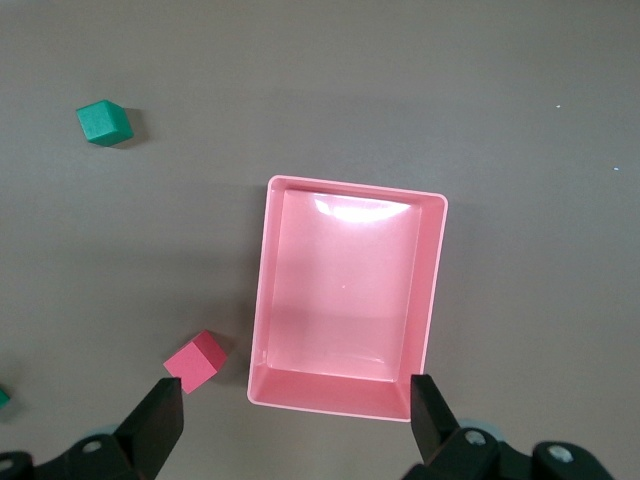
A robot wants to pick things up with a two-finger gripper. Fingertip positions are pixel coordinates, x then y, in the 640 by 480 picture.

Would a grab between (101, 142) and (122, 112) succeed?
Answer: No

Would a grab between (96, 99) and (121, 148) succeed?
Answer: Yes

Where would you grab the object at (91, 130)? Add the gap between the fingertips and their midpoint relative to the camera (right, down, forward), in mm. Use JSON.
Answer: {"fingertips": [[95, 98], [120, 150]], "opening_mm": 87, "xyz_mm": [-328, -179, 587]}

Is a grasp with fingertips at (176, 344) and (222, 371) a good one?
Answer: Yes

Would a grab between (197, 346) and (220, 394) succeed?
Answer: No

